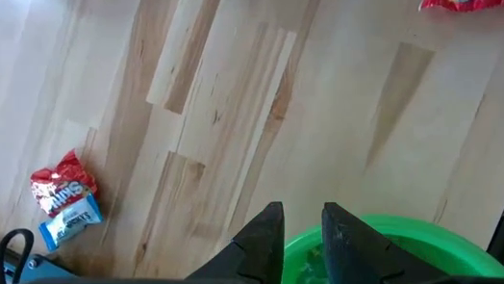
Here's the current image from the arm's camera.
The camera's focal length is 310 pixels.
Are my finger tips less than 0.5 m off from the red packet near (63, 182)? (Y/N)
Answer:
Y
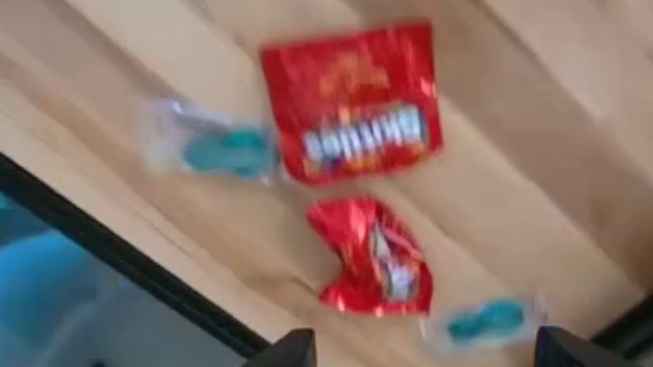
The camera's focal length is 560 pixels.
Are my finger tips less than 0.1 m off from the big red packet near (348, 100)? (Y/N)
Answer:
N
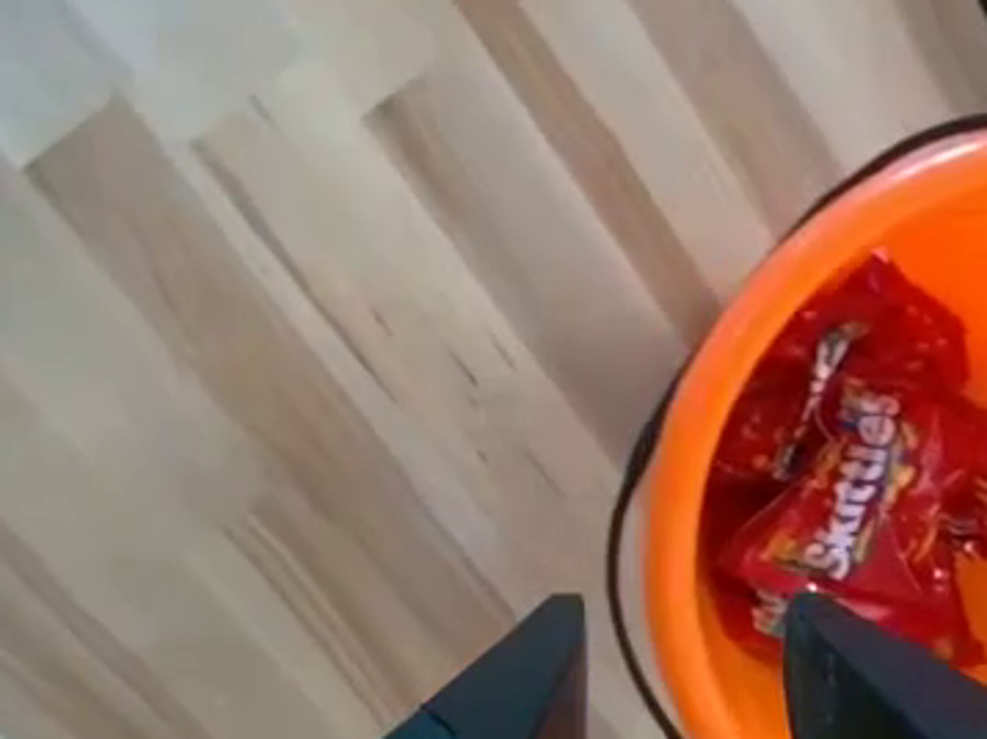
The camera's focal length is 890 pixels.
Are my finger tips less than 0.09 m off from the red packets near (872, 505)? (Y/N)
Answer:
N
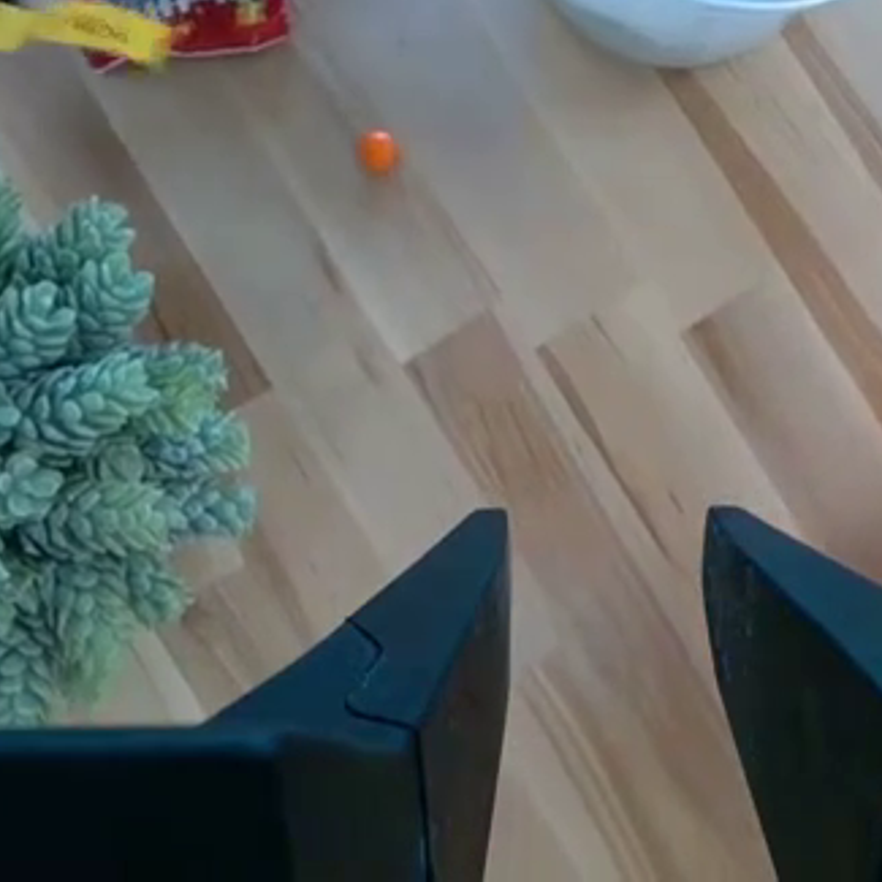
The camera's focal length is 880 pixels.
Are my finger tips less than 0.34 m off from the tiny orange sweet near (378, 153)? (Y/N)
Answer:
Y
